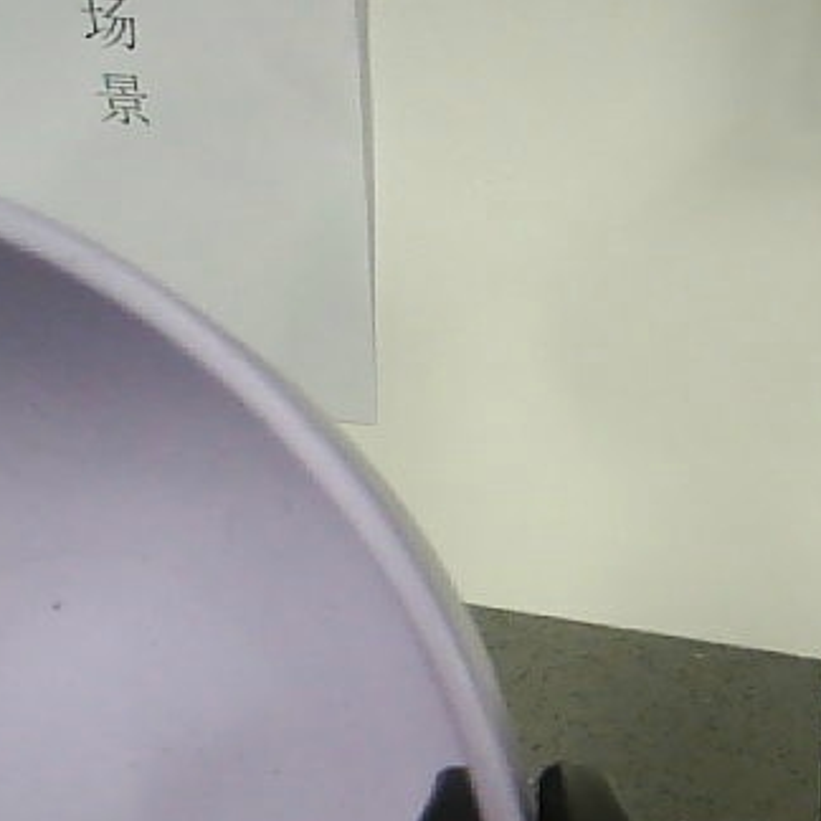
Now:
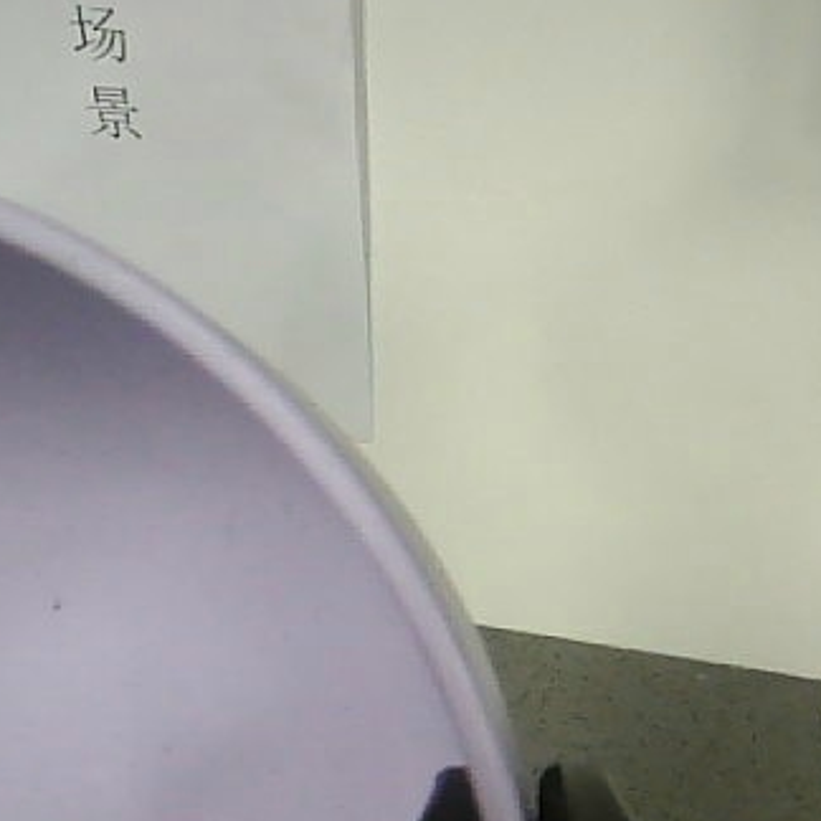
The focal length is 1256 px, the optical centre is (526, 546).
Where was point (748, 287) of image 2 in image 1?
[744, 269]
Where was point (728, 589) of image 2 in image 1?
[725, 569]
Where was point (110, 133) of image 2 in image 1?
[119, 119]
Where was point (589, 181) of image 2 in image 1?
[587, 165]
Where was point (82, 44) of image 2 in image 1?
[93, 32]
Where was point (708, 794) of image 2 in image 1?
[705, 769]
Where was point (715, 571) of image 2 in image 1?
[712, 551]
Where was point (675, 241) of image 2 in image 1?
[672, 225]
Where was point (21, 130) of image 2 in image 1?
[32, 118]
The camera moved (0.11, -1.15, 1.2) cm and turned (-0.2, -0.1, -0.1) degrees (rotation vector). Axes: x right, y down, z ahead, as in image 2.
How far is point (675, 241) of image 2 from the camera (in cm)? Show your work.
Match in image 1: (672, 225)
Lens distortion: small
Without the rotation = (672, 225) rotated by (0.2, 0.1, 0.1) degrees = (675, 221)
Shift in y = 221 - 241 = -20 px
Pixels from centre = 221 - 546 = -325 px
Depth = (focal length · move down - pixels from centre · move ahead) / shift = (1256 · (-1.15) - (-325) · 1.2) / (-20) = (-1444.4 - (-390)) / (-20) = -1054.4 / (-20) = 52.7 cm
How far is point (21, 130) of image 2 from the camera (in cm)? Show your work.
Match in image 1: (32, 118)
Lens distortion: small
Without the rotation = (32, 118) rotated by (0.2, 0.1, 0.1) degrees = (35, 113)
Shift in y = 113 - 130 = -17 px
Pixels from centre = 113 - 546 = -433 px
Depth = (focal length · move down - pixels from centre · move ahead) / shift = (1256 · (-1.15) - (-433) · 1.2) / (-17) = (-1444.4 - (-519.6)) / (-17) = -924.8 / (-17) = 54.4 cm
